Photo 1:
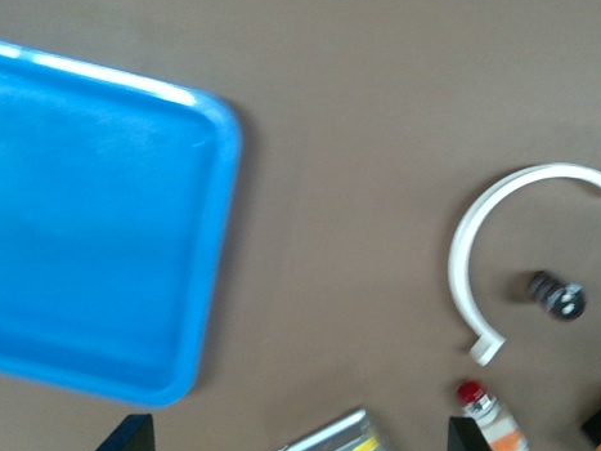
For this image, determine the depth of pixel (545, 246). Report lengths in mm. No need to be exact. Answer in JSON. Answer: {"result_mm": 408}
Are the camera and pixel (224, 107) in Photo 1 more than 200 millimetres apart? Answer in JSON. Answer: {"result": true}
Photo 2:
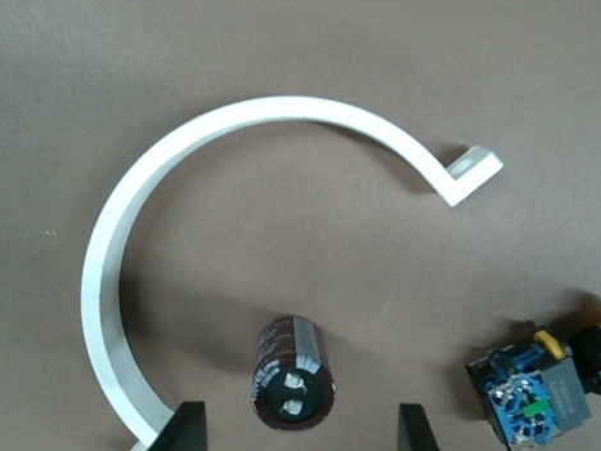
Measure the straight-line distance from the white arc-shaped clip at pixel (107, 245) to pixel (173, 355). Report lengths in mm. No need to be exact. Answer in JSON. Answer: {"result_mm": 59}
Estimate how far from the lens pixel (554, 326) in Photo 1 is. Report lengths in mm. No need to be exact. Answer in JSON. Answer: {"result_mm": 419}
